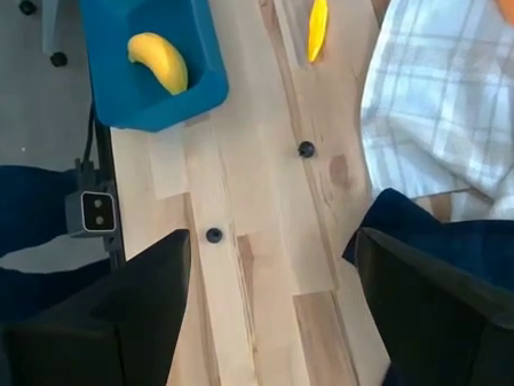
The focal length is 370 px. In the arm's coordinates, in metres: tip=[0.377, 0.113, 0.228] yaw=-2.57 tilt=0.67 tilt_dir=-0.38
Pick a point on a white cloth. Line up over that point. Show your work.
White cloth: at (473, 84)
Going straight down, the gripper lands at: (370, 244)
Error right in the image ≈ 0.088 m
Error up in the image ≈ 0.128 m
Image right, in the arm's axes = (cos(yaw), sin(yaw)) = (cos(-2.57), sin(-2.57)) = (-0.841, -0.541)
Image up, in the arm's axes = (-sin(yaw), cos(yaw)) = (0.541, -0.841)
Move = error right × image right + error up × image up = 0.088 × (-0.841, -0.541) + 0.128 × (0.541, -0.841) = (-0.005, -0.155) m
Target = tip + move = (0.377, 0.113) + (-0.005, -0.155) = (0.372, -0.042) m
Length of the move = √((-0.005)² + (-0.155)²) = 0.155 m
Lined up already (within 0.02 m)? 0.155 ≥ 0.02, so no
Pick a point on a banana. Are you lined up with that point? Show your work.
Banana: at (150, 48)
Going straight down, the gripper lands at: (370, 244)
Error right in the image ≈ -0.204 m
Error up in the image ≈ 0.202 m
Image right, in the arm's axes = (cos(yaw), sin(yaw)) = (cos(-2.57), sin(-2.57)) = (-0.841, -0.541)
Image up, in the arm's axes = (-sin(yaw), cos(yaw)) = (0.541, -0.841)
Move = error right × image right + error up × image up = -0.204 × (-0.841, -0.541) + 0.202 × (0.541, -0.841) = (0.281, -0.060) m
Target = tip + move = (0.377, 0.113) + (0.281, -0.060) = (0.658, 0.053) m
Length of the move = √(0.281² + (-0.060)²) = 0.287 m
Lined up (within 0.02 m)? 0.287 ≥ 0.02, so no
